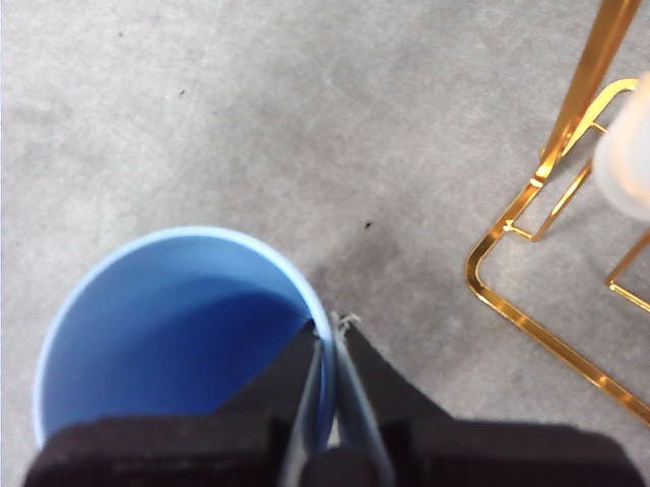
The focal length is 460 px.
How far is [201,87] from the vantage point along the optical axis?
0.902 ft

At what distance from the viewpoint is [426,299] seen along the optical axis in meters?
0.214

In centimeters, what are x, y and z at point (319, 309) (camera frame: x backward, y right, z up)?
(-11.8, -0.4, -1.8)

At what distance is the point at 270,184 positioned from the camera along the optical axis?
0.813ft

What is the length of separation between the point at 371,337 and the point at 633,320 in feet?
0.363

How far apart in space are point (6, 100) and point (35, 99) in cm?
2.5

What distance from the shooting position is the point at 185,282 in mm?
154

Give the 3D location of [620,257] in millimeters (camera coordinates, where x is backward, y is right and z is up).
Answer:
(-199, 124, -7)

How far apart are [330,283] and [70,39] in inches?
9.95

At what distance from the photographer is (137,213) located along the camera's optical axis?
26.3 centimetres

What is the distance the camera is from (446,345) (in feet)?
0.678

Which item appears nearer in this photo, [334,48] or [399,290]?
[399,290]

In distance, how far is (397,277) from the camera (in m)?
0.219

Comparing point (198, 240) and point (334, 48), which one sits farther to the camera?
point (334, 48)

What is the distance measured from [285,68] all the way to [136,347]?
18.1 cm

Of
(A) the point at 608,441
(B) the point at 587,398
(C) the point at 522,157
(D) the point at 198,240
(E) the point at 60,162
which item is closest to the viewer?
(A) the point at 608,441

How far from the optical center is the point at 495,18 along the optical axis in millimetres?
242
